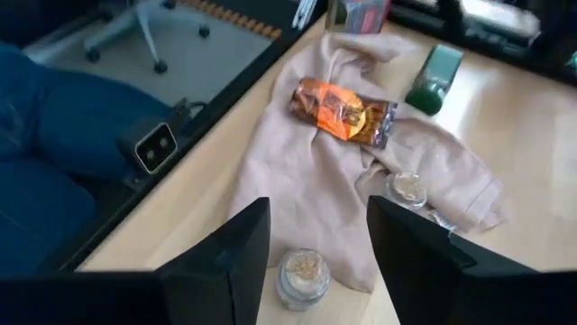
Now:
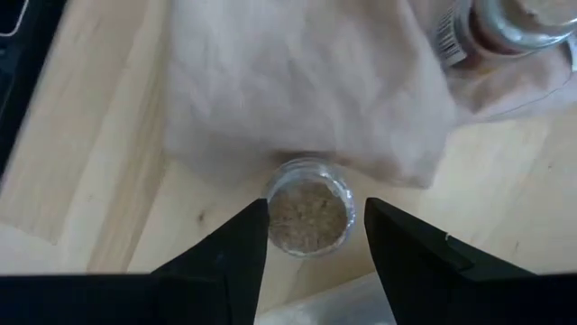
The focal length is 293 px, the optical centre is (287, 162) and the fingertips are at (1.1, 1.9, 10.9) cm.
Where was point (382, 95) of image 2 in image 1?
[342, 225]
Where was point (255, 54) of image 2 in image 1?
[279, 199]
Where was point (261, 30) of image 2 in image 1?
[282, 189]
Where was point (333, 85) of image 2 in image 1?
[318, 217]
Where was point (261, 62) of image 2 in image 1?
[281, 203]
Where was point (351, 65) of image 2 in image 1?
[326, 209]
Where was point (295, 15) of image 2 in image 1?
[299, 186]
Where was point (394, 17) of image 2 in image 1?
[348, 193]
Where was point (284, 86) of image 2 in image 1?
[293, 215]
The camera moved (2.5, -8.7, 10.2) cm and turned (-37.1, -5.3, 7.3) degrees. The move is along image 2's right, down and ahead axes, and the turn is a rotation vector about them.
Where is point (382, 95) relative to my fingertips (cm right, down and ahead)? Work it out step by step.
In image 1: (342, 225)
Lens distortion: small
With the camera's turn undone = (342, 225) rotated by (37.1, 5.3, -7.3) degrees = (373, 14)
Parallax in y = 14 − 95 = -81 px
Pixels from centre = 14 − 162 = -148 px
Depth = (focal length × move down − pixels from centre × move ahead) ÷ parallax = (293 × (-8.7) − (-148) × 10.2) ÷ (-81) = (-2549.1 − (-1509.6)) ÷ (-81) = -1039.5 ÷ (-81) = 12.8 cm
Right of the camera = (x − centre x) × depth ÷ focal length = (382 − 287) × 12.8 ÷ 293 = 4.2 cm
Down from the camera = (y − centre y) × depth ÷ focal length = (95 − 162) × 12.8 ÷ 293 = -2.9 cm
Offset = (right, down, depth) − fingertips = (4.2, -2.9, 12.8) − (1.1, 1.9, 10.9) = (3.1, -4.8, 1.9) cm
If I closed now, would that point be between the fingertips? no
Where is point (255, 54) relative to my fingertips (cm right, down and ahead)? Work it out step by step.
In image 1: (279, 199)
Lens distortion: small
With the camera's turn undone = (279, 199) rotated by (37.1, 5.3, -7.3) degrees = (300, -7)
Parallax in y = -7 − 54 = -61 px
Pixels from centre = -7 − 162 = -169 px
Depth = (focal length × move down − pixels from centre × move ahead) ÷ parallax = (293 × (-8.7) − (-169) × 10.2) ÷ (-61) = (-2549.1 − (-1723.8)) ÷ (-61) = -825.3 ÷ (-61) = 13.5 cm
Right of the camera = (x − centre x) × depth ÷ focal length = (255 − 287) × 13.5 ÷ 293 = -1.5 cm
Down from the camera = (y − centre y) × depth ÷ focal length = (54 − 162) × 13.5 ÷ 293 = -5.0 cm
Offset = (right, down, depth) − fingertips = (-1.5, -5.0, 13.5) − (1.1, 1.9, 10.9) = (-2.6, -6.9, 2.6) cm
If I closed now, would that point be between the fingertips? no
